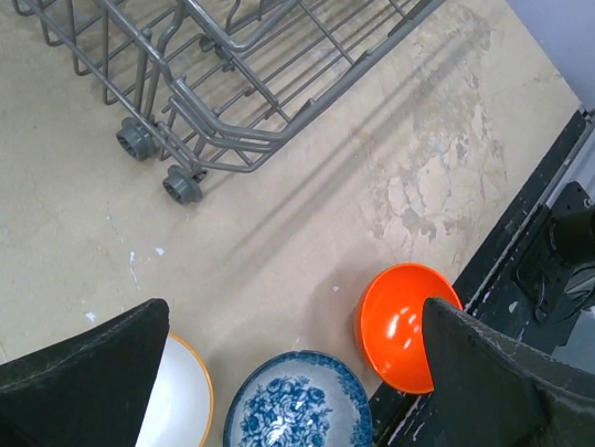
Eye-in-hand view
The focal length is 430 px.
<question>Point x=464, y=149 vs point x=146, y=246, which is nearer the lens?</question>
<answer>Point x=146, y=246.</answer>
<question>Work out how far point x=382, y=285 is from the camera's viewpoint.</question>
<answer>392 millimeters.</answer>
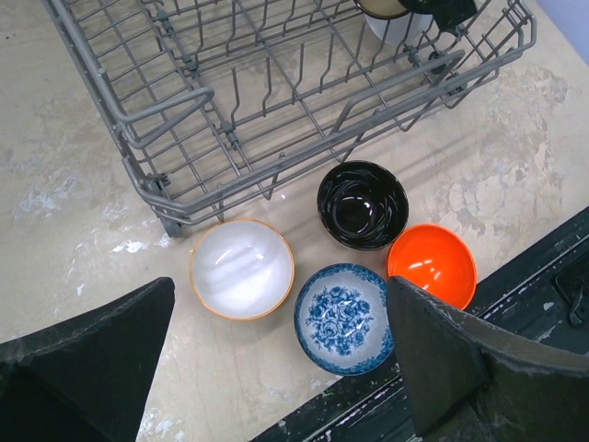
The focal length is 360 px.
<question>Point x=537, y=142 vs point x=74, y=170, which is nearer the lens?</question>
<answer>Point x=74, y=170.</answer>
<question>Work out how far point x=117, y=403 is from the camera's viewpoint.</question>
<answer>100 millimeters.</answer>
